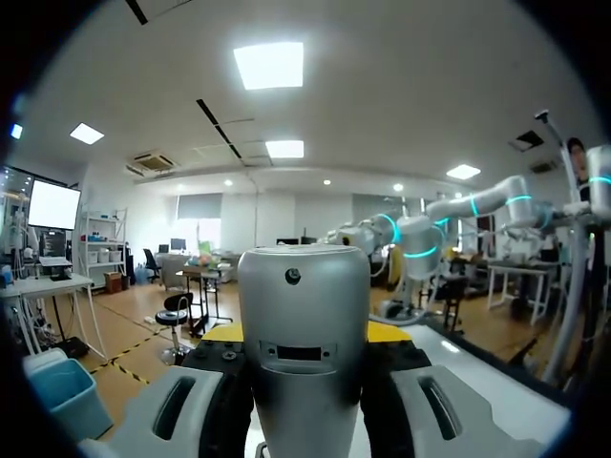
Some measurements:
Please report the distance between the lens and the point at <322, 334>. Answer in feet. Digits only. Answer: 0.2
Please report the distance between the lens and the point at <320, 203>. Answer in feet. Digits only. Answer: 16.1
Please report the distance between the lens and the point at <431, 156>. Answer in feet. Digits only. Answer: 9.8
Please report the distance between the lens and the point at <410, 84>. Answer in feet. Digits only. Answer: 4.7
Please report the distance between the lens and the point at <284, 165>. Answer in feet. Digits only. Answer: 12.6
